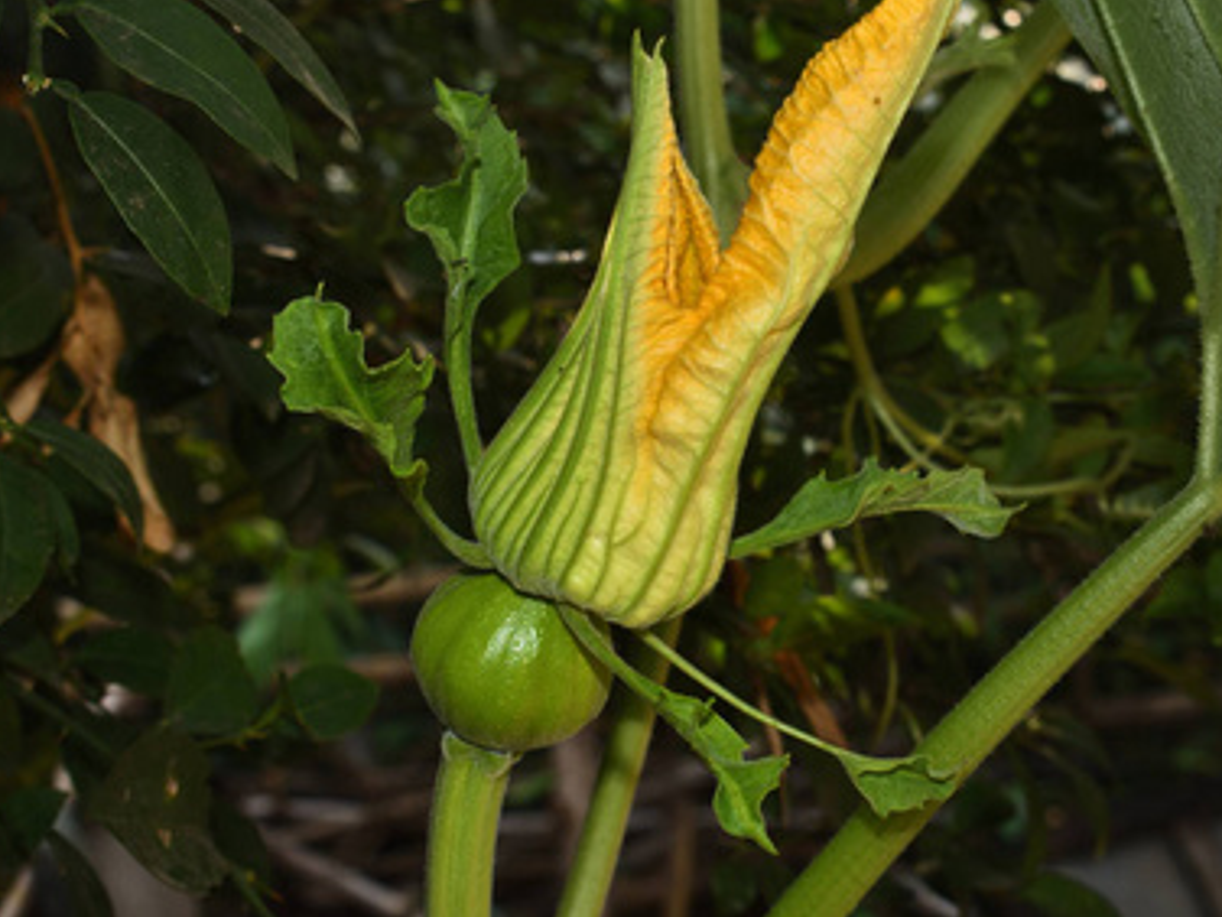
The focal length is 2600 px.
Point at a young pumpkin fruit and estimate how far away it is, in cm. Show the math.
Location: (505, 668)
Endpoints: (420, 609), (586, 723)
Span in the image = √((586 - 420)² + (723 - 609)²) = 201 px
Actual span ≈ 3.6 cm
Depth = focal length × actual span / span in the image = 2600 × 3.6 / 201 = 46.6 cm
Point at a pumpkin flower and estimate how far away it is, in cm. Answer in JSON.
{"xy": [693, 330], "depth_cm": 44.7}
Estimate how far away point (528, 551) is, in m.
0.456
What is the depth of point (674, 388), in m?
0.445
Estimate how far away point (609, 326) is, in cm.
44.7
